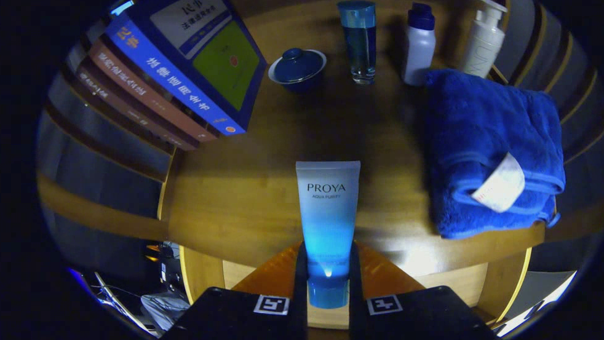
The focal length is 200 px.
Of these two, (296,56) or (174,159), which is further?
(174,159)

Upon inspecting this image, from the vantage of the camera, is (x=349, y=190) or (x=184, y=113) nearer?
(x=349, y=190)

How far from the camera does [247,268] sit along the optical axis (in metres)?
0.324

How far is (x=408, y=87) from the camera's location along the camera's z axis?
0.217m

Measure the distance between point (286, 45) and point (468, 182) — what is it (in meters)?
0.322

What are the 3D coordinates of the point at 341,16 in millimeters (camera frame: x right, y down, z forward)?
(30, -168, 135)

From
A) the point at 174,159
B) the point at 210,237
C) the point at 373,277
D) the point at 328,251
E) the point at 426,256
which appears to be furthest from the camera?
the point at 174,159

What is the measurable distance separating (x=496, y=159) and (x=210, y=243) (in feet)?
1.044

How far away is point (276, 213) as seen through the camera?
0.216 m

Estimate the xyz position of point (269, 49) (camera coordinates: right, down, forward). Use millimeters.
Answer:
(-62, -226, 274)

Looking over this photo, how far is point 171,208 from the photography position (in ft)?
0.866

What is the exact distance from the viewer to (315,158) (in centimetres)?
22.2

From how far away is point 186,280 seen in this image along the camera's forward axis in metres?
0.234

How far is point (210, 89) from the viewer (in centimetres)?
19.0

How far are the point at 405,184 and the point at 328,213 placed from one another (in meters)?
0.118

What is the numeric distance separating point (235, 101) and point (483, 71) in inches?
12.99

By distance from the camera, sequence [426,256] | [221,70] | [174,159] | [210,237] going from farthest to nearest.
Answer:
[174,159]
[210,237]
[221,70]
[426,256]

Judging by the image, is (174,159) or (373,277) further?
(174,159)

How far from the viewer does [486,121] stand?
105 millimetres

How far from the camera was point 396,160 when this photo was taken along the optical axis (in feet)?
0.637

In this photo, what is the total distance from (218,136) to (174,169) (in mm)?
97

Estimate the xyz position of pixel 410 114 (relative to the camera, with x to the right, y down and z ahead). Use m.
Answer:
(0.126, -0.076, 0.205)

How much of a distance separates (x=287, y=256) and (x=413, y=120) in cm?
20.7
